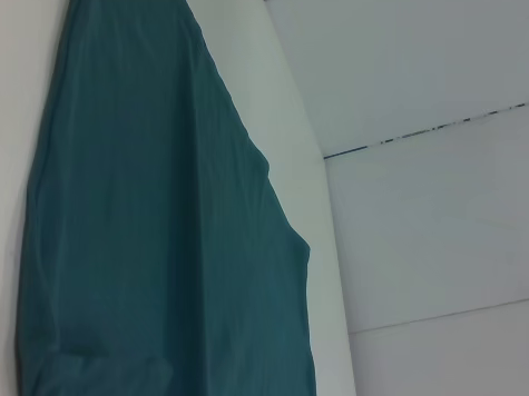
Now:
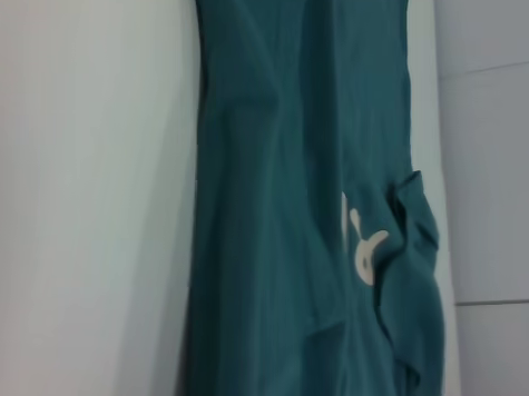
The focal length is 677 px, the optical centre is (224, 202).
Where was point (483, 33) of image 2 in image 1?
[388, 288]
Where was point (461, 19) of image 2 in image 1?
[366, 273]
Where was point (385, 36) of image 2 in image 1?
[282, 330]
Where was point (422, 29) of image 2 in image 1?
[327, 293]
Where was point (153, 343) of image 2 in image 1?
out of view
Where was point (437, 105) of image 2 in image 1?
[351, 363]
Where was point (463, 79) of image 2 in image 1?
[374, 334]
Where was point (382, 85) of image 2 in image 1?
[281, 388]
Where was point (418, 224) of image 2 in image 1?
out of view
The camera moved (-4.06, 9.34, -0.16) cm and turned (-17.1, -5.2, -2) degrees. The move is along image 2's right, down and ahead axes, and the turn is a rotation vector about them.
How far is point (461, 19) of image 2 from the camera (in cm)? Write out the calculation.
Same point in image 1: (366, 273)
Lens distortion: small
Corrected for the turn = (366, 273) rotated by (17.1, 5.2, 2) degrees = (435, 74)
Disparity in y = 74 - 19 = 55 px
Pixels from centre = 74 - 202 = -128 px
Depth = (focal length · move down - pixels from centre · move ahead) / disparity = (677 · 9.34 - (-128) · (-0.16)) / 55 = (6323.18 - 20.48) / 55 = 6302.7 / 55 = 114.6 cm
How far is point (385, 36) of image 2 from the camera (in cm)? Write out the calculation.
Same point in image 1: (282, 330)
Lens distortion: small
Corrected for the turn = (282, 330) rotated by (17.1, 5.2, 2) degrees = (343, 129)
Disparity in y = 129 - 36 = 93 px
Pixels from centre = 129 - 202 = -73 px
Depth = (focal length · move down - pixels from centre · move ahead) / disparity = (677 · 9.34 - (-73) · (-0.16)) / 93 = (6323.18 - 11.68) / 93 = 6311.5 / 93 = 67.9 cm
